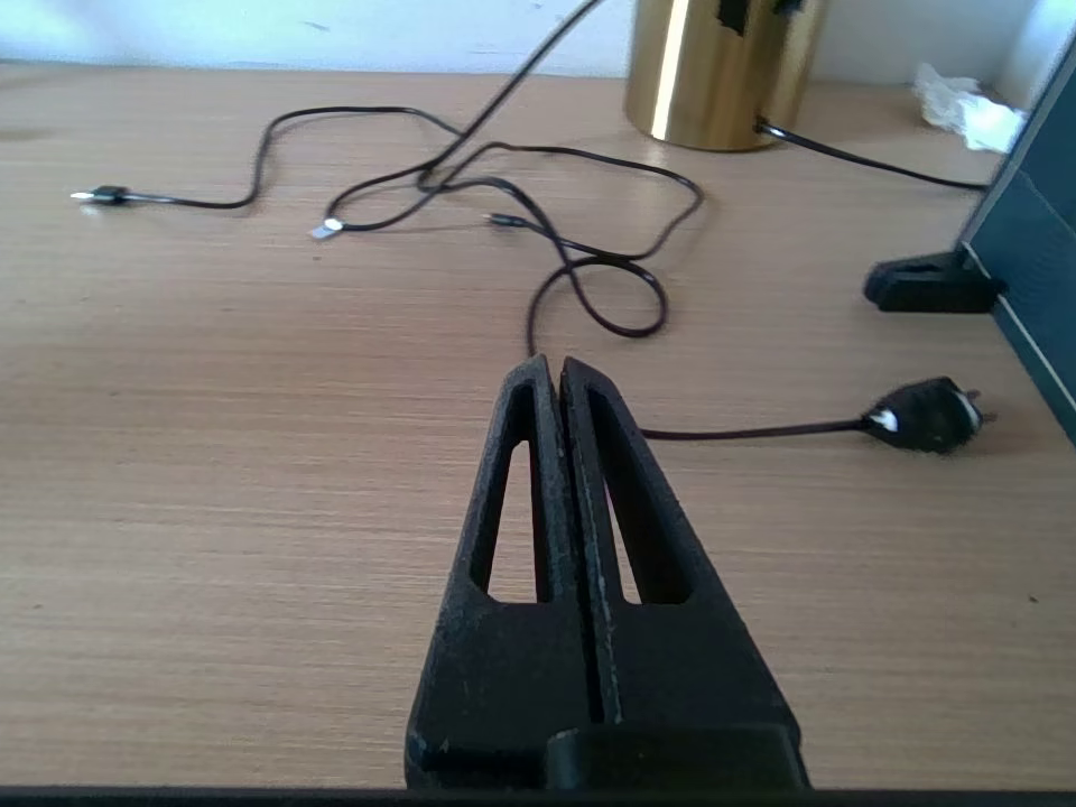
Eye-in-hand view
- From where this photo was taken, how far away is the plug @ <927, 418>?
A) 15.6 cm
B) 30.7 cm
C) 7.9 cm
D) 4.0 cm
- B
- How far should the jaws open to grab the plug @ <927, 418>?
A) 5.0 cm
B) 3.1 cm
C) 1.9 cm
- B
